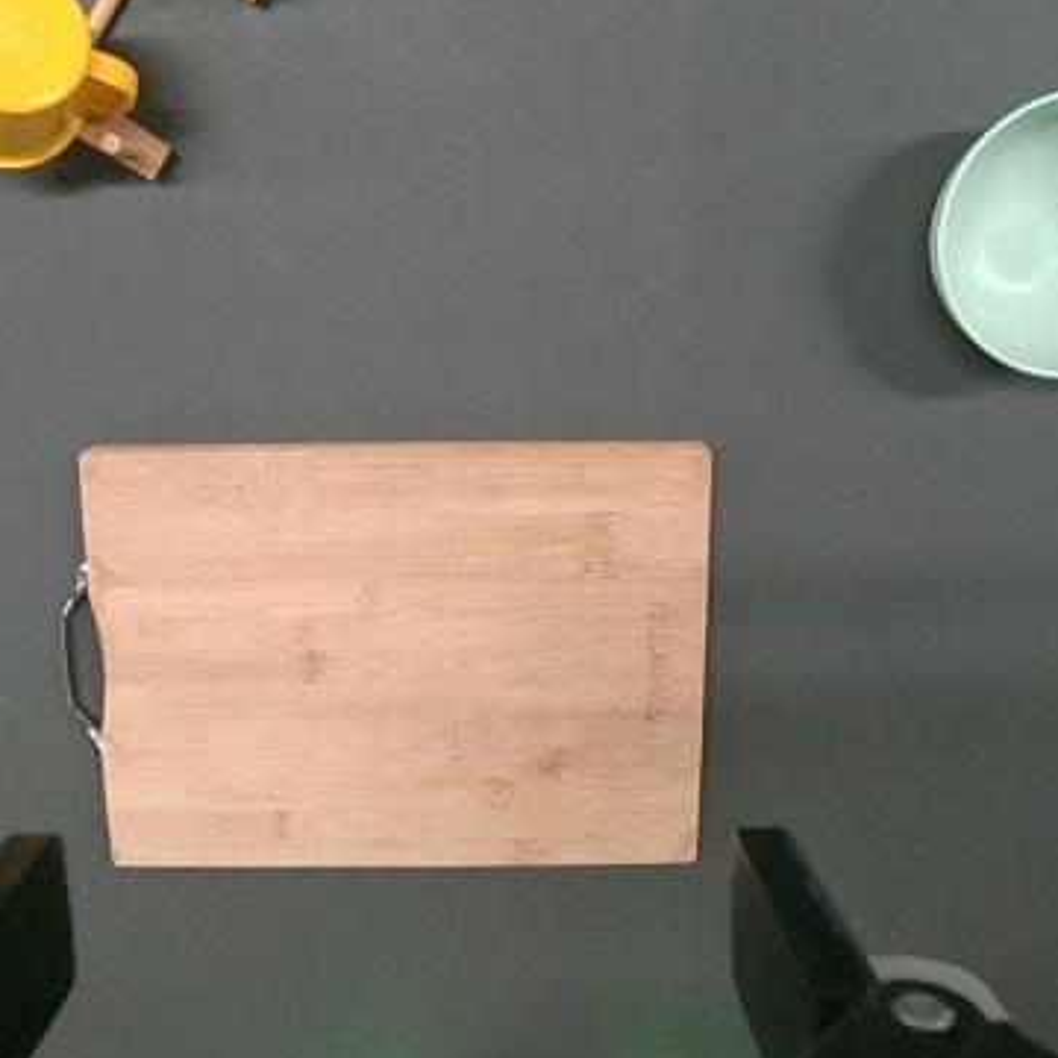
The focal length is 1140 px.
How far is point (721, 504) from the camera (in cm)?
61.1
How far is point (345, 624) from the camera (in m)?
0.612
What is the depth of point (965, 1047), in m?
0.100
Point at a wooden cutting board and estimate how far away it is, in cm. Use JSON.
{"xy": [404, 650], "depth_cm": 61.4}
